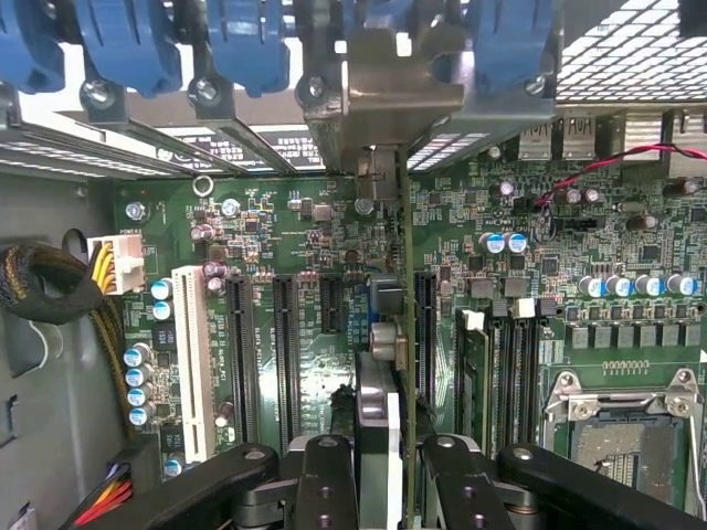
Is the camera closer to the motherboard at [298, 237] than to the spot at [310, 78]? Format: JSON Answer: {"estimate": false}
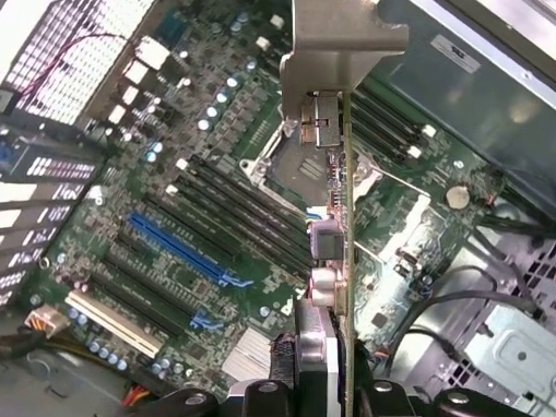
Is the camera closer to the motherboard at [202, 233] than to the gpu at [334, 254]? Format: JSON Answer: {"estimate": false}
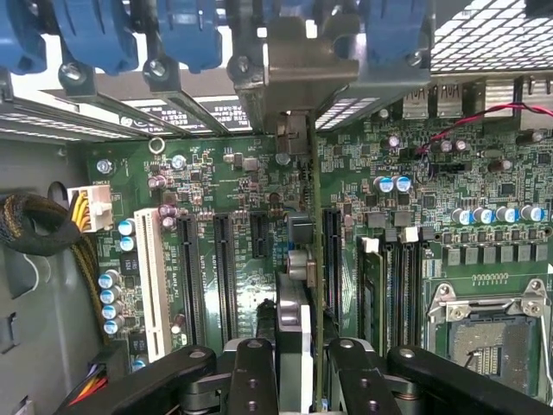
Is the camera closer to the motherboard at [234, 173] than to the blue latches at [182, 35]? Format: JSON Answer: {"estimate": false}
